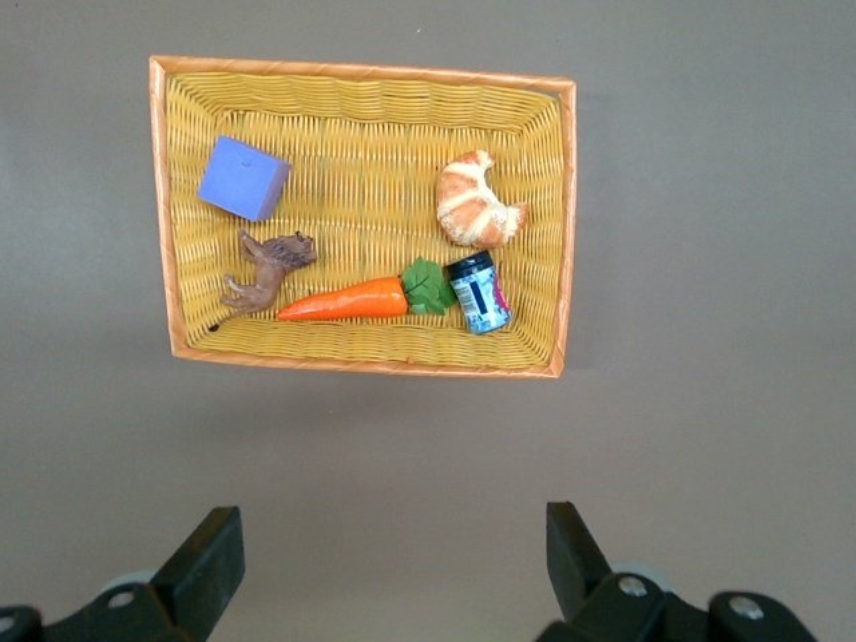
(1) Quick check: the basket at column 367, row 134 wider than 30 centimetres?
Solution: Yes.
(2) i need the depth for the basket at column 367, row 134
Give it in cm.
Solution: Approximately 53.7 centimetres.
(3) Can you tell how far the croissant at column 474, row 220 is from the camera in cm?
Solution: Approximately 51.0 centimetres.
